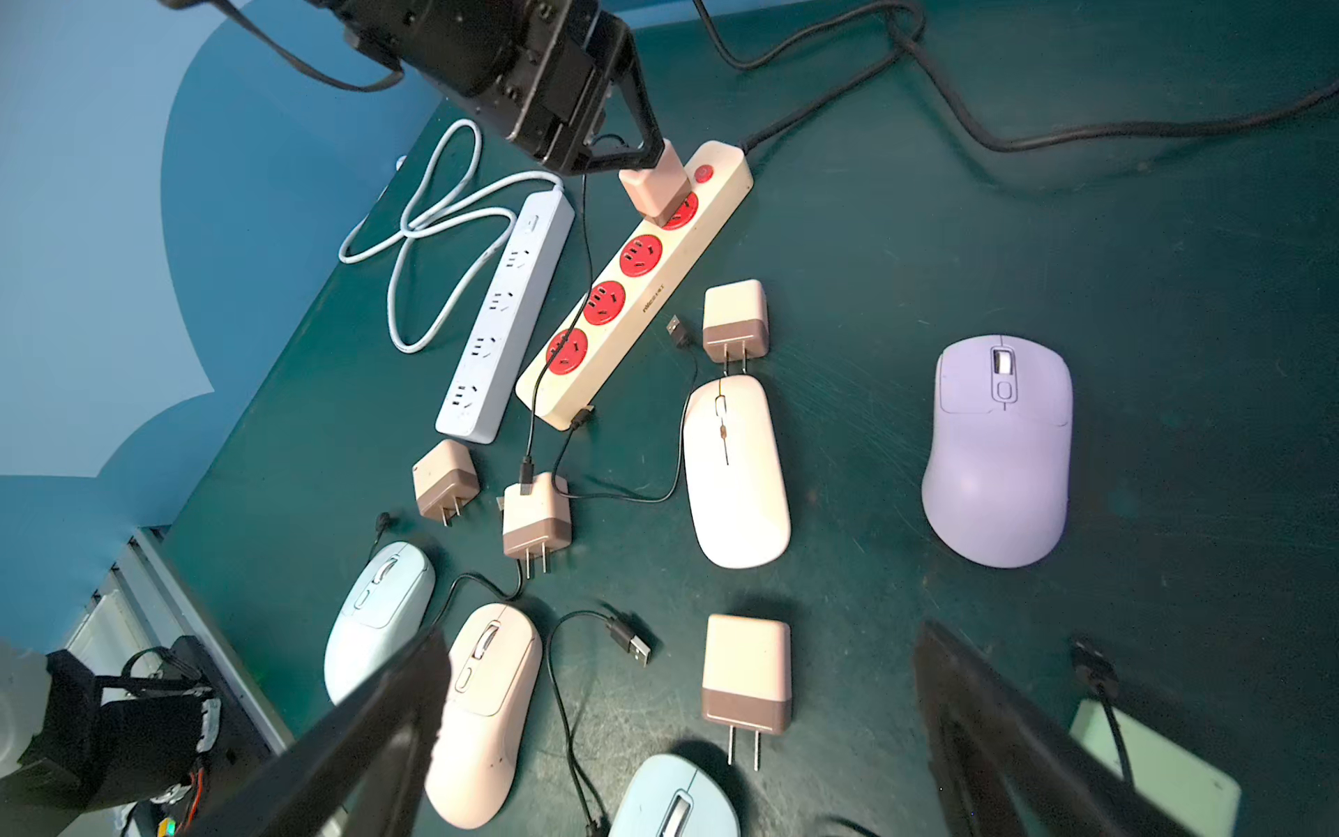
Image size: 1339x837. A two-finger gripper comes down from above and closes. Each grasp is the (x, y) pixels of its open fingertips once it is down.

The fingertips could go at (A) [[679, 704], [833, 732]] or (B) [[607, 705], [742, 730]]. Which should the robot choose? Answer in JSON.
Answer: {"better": "A", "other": "finger_hits_object"}

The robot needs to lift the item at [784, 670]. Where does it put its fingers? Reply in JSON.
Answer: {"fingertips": [[696, 664], [815, 676]]}

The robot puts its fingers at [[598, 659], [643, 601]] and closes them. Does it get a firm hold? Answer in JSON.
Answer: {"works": true}

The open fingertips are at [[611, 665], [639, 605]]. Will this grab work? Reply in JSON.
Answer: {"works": true}

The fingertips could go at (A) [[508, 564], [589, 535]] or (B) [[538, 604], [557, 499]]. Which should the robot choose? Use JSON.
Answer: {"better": "A", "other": "finger_hits_object"}

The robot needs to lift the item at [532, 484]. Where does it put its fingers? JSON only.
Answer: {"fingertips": [[536, 582], [563, 460]]}

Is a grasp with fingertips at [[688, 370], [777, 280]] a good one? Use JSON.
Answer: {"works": true}

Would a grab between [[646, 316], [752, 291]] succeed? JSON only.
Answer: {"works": false, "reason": "finger_hits_object"}

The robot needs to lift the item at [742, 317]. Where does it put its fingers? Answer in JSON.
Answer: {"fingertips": [[697, 338], [785, 323]]}

